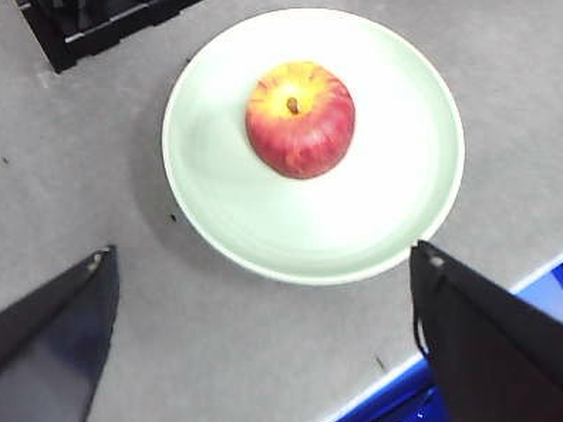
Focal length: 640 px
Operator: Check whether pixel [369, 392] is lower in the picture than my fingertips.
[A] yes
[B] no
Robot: [A] yes
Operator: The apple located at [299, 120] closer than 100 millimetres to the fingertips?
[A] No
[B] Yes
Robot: [A] No
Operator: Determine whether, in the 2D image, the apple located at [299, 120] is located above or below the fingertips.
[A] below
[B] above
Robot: [B] above
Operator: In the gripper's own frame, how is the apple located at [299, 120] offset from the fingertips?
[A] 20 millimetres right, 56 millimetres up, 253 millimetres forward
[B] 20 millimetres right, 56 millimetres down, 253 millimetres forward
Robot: [B] 20 millimetres right, 56 millimetres down, 253 millimetres forward
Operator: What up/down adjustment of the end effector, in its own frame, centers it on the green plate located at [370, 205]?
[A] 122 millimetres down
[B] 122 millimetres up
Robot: [A] 122 millimetres down
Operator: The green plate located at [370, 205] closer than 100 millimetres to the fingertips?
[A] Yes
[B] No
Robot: [B] No
